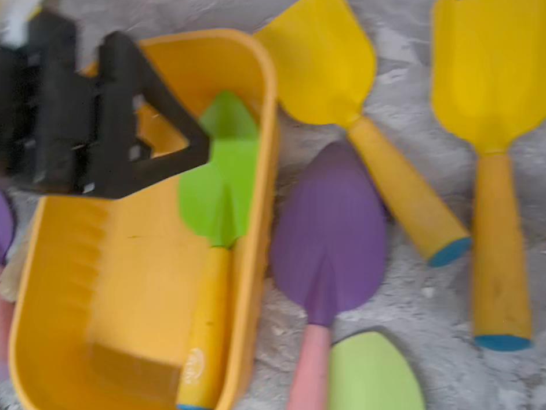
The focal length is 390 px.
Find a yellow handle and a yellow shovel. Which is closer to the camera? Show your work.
Yellow handle: at (436, 230), depth ~ 21.5 cm
Yellow shovel: at (502, 29), depth ~ 23.7 cm
Compare the depths: 21.5 < 23.7
Closer: yellow handle
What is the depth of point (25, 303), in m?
0.269
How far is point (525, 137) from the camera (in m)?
0.238
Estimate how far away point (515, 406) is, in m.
0.212
